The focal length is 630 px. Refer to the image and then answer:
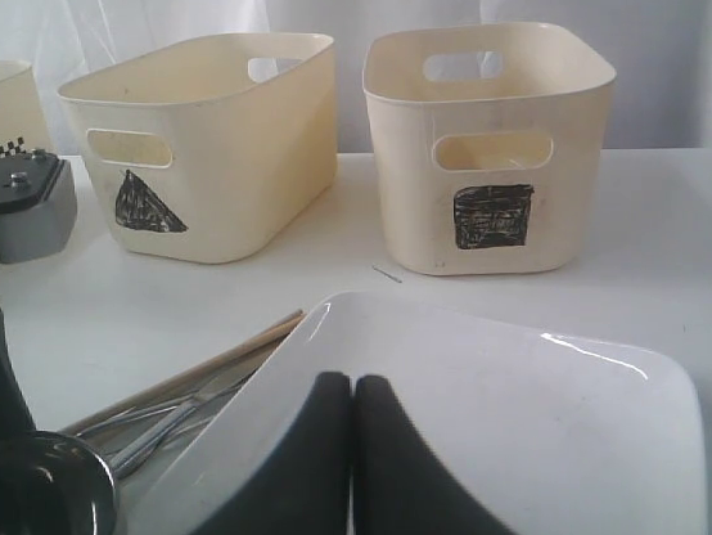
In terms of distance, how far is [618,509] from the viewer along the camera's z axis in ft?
0.95

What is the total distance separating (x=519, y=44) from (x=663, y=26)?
0.525 feet

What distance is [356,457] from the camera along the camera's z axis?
0.09m

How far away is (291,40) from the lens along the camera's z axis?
0.62m

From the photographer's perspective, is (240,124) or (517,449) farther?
(240,124)

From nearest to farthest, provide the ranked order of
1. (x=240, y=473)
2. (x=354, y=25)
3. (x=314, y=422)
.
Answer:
(x=314, y=422) < (x=240, y=473) < (x=354, y=25)

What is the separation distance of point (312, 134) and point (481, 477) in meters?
0.36

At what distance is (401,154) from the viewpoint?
0.42 metres

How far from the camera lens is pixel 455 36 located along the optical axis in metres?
0.56

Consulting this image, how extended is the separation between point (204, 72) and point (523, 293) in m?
0.40

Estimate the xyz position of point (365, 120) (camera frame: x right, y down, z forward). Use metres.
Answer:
(0.011, -0.165, 0.703)

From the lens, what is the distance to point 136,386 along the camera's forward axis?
15.75 inches

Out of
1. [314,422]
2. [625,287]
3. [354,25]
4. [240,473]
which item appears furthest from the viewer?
[354,25]

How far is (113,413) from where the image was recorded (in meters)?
0.36

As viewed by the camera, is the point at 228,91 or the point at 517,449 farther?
the point at 228,91

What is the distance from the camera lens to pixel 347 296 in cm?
41.4

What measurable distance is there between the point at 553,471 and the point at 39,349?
13.64 inches

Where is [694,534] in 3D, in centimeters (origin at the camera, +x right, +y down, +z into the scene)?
(14.0, 11.0, 26.9)

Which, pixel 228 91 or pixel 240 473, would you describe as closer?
pixel 240 473

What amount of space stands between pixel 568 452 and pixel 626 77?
1.496ft

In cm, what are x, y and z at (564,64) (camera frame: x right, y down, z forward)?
(16.9, -16.4, 51.1)

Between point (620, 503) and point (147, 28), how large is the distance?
2.096ft

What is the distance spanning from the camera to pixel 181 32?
0.68 m
